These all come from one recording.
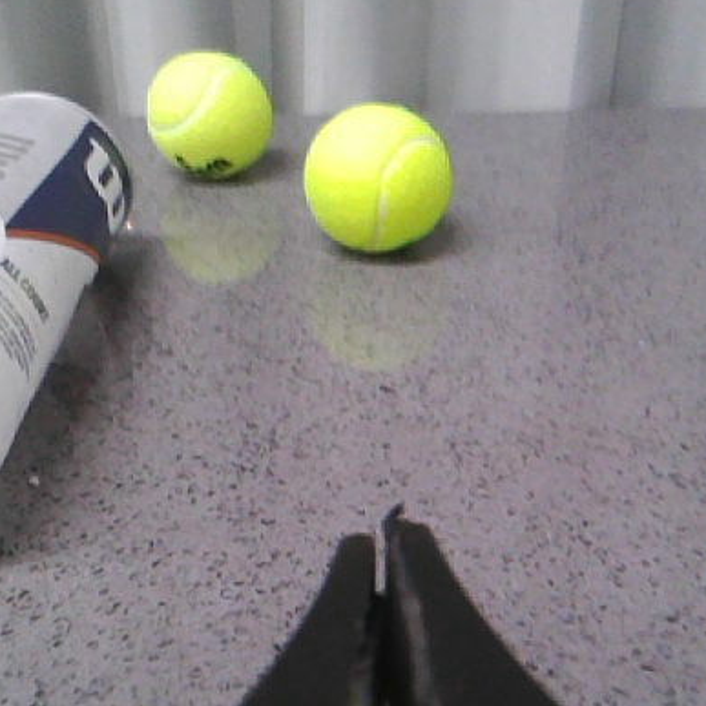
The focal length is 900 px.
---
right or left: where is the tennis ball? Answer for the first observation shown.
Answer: Left
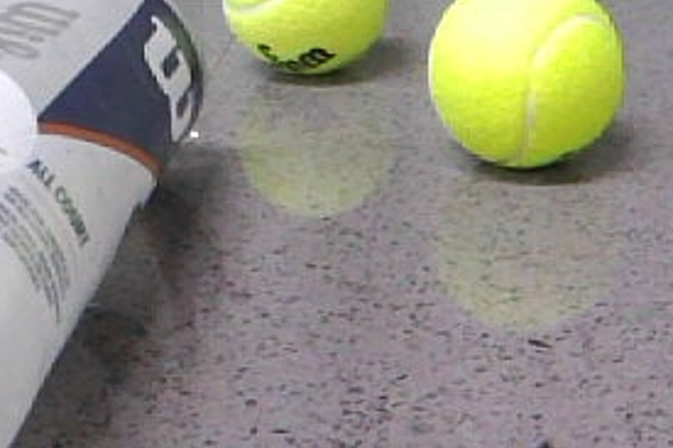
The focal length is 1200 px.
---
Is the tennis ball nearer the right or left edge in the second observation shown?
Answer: Right
